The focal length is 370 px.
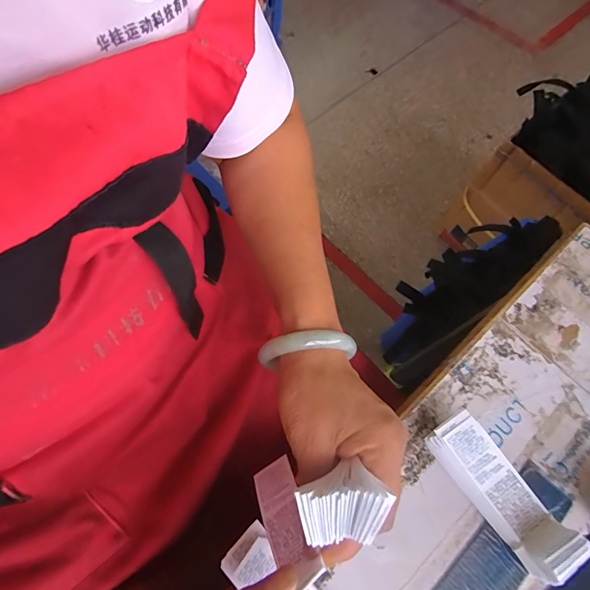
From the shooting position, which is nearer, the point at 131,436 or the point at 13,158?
the point at 13,158

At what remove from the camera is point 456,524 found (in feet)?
0.941

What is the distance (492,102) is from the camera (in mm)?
1491

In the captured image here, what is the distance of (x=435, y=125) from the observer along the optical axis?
1.414 m

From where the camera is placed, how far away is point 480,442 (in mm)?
286

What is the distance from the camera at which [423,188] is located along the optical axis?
136.3cm

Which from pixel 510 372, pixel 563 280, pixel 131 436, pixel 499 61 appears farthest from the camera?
pixel 499 61

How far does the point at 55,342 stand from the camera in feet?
0.668

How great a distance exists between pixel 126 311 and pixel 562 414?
357 millimetres

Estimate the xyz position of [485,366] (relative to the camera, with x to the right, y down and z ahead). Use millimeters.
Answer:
(164, 63, 335)

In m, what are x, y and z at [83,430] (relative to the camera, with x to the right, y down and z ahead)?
(-0.145, 0.092, 0.245)

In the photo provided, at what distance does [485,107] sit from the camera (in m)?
1.491

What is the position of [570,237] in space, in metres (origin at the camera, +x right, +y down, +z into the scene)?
(0.279, -0.059, 0.397)

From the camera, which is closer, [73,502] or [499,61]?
[73,502]

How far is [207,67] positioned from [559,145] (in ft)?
3.248

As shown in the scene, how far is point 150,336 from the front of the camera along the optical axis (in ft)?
0.850

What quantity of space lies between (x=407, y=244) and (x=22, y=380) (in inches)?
46.23

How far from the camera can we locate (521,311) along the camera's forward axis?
1.177ft

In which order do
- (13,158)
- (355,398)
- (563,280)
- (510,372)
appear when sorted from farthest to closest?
(563,280), (510,372), (355,398), (13,158)

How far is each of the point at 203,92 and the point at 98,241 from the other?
108 mm

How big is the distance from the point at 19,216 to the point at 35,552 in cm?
27.0

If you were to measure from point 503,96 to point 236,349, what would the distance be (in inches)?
65.02
